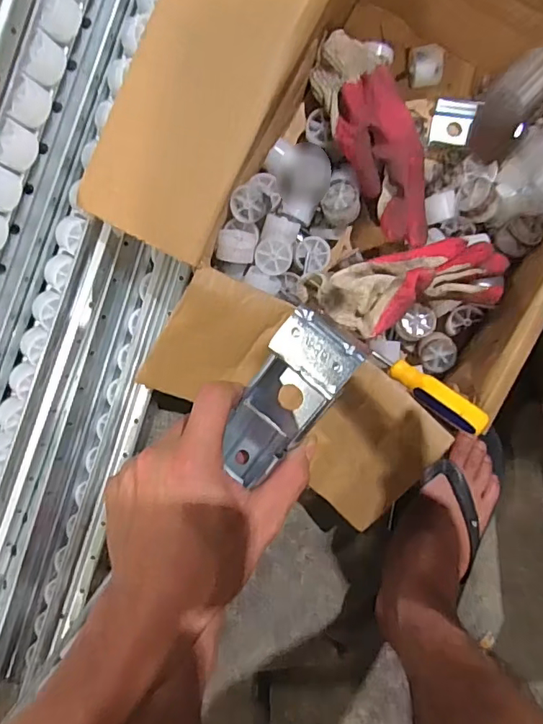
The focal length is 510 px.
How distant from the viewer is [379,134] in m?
0.45

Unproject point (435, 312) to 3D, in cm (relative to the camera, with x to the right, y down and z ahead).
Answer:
(16.1, -4.8, 49.9)

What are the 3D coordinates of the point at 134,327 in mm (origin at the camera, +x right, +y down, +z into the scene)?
(-133, -33, 492)

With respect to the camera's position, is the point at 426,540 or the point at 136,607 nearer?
the point at 136,607

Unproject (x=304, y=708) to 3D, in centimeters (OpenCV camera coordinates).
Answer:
(3.7, 37.9, 55.6)

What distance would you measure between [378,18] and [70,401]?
0.48 meters

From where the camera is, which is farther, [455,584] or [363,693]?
[363,693]

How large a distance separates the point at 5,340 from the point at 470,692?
0.45 m

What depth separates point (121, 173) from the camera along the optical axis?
0.42 metres

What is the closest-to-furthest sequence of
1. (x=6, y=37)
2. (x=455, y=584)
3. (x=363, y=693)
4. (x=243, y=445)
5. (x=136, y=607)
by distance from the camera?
(x=136, y=607) < (x=243, y=445) < (x=6, y=37) < (x=455, y=584) < (x=363, y=693)

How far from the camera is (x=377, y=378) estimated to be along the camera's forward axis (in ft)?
1.41

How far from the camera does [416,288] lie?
1.507 ft

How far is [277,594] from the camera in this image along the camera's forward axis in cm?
54.8

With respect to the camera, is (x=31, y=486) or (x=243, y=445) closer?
(x=243, y=445)

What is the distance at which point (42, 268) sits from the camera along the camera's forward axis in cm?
46.3

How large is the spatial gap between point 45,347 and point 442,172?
0.43 meters

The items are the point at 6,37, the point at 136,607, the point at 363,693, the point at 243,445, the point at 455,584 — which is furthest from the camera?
the point at 363,693

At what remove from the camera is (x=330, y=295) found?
0.43m

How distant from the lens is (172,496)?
0.26 meters

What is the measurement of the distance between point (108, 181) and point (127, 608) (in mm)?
330

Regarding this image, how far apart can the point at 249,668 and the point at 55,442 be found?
32.1 centimetres

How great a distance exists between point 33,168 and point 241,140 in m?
0.18

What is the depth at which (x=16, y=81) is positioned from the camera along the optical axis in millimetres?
392
